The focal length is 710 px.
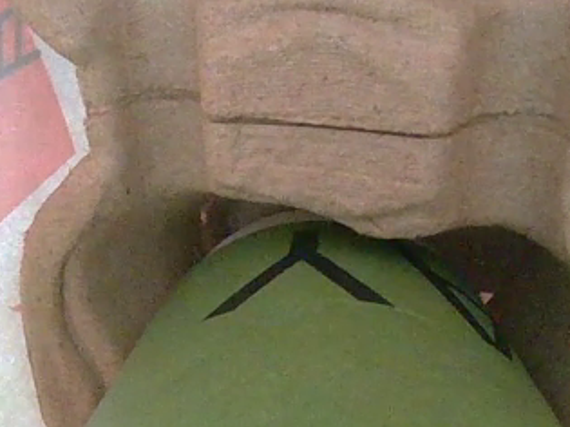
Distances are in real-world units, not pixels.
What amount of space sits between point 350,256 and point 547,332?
39 millimetres

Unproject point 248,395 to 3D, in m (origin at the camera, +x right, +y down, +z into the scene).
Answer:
(-0.004, 0.019, 0.073)

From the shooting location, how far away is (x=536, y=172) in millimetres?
89

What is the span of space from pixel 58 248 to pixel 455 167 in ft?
0.19

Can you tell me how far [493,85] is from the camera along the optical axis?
0.09 meters

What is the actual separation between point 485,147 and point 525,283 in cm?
4.1

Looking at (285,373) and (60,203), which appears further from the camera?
(60,203)

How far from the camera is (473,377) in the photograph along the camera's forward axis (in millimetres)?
82

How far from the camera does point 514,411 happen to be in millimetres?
79

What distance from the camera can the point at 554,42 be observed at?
84mm

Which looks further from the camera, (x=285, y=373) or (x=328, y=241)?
(x=328, y=241)

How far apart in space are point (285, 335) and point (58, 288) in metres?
0.04

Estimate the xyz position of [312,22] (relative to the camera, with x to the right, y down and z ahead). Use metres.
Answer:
(0.003, -0.022, 0.085)

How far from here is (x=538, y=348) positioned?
0.389 feet

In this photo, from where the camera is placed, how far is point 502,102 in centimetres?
8.8

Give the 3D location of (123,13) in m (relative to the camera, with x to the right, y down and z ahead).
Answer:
(-0.020, -0.025, 0.093)

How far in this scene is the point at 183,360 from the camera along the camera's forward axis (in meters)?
0.09

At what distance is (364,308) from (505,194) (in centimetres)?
2.3

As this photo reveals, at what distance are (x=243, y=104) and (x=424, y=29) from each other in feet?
0.08

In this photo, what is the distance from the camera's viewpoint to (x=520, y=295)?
4.87 inches

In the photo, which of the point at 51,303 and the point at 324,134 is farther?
the point at 51,303
